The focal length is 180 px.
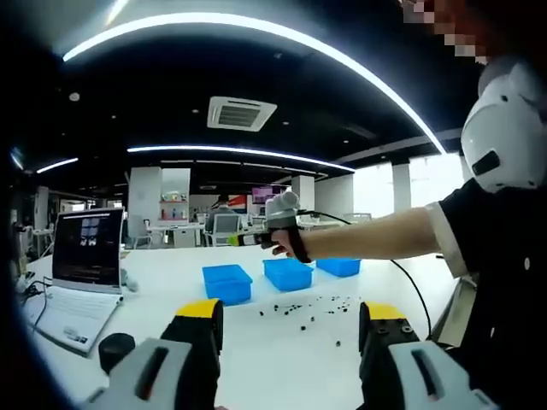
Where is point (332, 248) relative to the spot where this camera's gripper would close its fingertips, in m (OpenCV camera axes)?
(0.087, -0.001, 0.195)

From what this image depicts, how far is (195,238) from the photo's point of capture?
3023 millimetres

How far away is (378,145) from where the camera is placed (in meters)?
3.607

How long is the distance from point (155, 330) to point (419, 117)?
11.128 ft

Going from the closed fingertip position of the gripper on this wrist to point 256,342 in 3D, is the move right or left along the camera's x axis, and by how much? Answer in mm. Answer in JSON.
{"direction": "left", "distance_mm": 48}

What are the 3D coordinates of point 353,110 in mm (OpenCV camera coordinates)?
(1065, -1765, 2344)

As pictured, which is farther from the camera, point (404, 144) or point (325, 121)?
point (404, 144)

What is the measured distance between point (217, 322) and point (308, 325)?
0.278m

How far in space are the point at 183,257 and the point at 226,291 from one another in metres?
0.574

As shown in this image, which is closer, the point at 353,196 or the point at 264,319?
the point at 264,319

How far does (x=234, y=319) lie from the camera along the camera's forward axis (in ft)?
1.056

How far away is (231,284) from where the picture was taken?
0.400 meters

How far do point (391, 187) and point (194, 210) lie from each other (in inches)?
223.73

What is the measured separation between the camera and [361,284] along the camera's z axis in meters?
0.508

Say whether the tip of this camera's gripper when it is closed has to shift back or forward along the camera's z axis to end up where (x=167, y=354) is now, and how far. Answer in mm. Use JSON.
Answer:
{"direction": "back", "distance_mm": 81}

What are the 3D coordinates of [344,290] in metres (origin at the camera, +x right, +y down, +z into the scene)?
(0.163, 0.199, 0.469)

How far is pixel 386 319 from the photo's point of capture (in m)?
0.073

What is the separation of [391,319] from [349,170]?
5.465m

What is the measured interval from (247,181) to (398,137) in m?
4.277

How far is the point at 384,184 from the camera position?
448.8cm

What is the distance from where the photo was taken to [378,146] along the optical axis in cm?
367.2

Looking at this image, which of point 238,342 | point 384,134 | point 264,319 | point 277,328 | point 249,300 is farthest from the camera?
point 384,134

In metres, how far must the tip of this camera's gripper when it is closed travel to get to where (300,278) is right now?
0.402

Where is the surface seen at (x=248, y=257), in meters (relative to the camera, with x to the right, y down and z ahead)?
(-0.194, 0.184, 0.884)

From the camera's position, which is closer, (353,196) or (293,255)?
(293,255)

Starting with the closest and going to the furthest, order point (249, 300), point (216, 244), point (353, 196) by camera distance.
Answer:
1. point (249, 300)
2. point (216, 244)
3. point (353, 196)

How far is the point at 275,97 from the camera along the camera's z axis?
2.095 metres
